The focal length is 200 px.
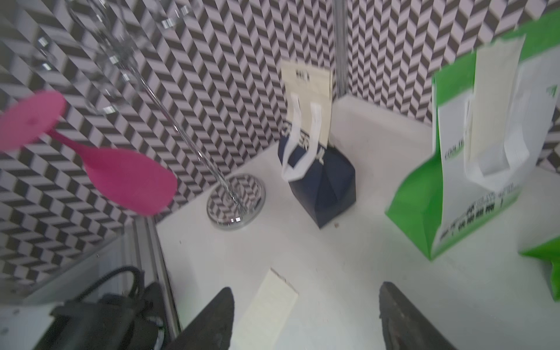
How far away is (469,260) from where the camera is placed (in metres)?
0.318

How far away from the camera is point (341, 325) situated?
29.5 cm

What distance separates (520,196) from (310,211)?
1.309 feet

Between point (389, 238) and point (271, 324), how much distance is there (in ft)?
0.808

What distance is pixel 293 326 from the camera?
30.5 cm

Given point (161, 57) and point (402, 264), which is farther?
point (161, 57)

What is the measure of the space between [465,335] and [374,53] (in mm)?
606

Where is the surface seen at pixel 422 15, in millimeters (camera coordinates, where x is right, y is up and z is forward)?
(270, 337, 418)

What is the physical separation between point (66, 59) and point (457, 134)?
589 millimetres

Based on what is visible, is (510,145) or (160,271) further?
(160,271)

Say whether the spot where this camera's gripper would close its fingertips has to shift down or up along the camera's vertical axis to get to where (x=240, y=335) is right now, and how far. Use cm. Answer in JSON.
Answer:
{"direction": "down", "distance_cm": 17.5}

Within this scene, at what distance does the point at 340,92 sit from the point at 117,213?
732 mm

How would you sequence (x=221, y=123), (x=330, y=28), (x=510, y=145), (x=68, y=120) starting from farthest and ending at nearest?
(x=330, y=28) → (x=221, y=123) → (x=68, y=120) → (x=510, y=145)

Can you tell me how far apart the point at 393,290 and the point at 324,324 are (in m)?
0.268

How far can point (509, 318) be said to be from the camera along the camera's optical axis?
0.869ft

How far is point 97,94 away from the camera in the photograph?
36.8cm

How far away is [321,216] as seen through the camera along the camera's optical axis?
1.225ft

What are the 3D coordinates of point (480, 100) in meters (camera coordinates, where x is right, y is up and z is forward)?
(0.198, 0.084, 0.210)

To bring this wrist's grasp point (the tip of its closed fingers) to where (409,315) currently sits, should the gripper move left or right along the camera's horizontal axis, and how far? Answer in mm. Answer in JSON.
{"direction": "right", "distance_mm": 40}

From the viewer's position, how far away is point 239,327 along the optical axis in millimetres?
316

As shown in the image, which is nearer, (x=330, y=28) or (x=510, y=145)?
(x=510, y=145)

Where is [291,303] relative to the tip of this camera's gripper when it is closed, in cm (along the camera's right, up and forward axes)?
(-0.7, -13.5, 22.9)

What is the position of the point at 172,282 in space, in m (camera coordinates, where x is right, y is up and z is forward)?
(-0.243, -0.182, 0.383)

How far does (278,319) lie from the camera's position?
1.028ft

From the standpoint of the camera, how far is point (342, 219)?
401 millimetres

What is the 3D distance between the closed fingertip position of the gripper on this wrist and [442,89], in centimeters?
21.8

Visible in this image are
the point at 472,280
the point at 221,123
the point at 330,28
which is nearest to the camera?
the point at 472,280
